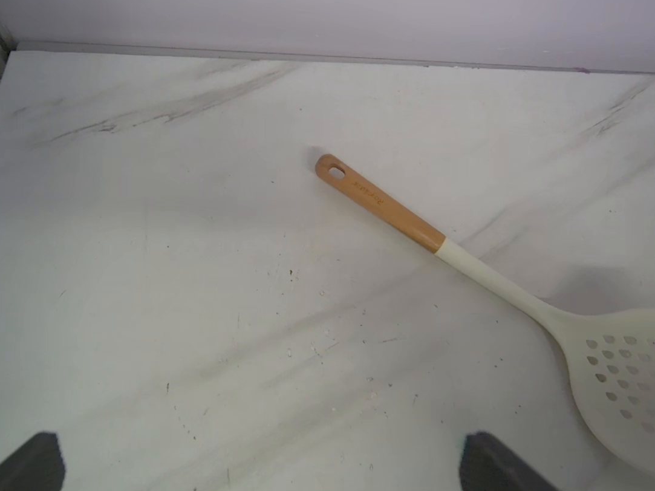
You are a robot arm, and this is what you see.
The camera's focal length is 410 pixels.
<question>How far left/right must the TCP travel to sit in line with the wooden handle located at (351, 183), in centimetres? Positive means right.</question>
<answer>+7.3</answer>
<question>how far is the wooden handle located at (351, 183) in front of gripper along the direction its pointing
Give it in centimetres.</question>
<answer>27.2</answer>
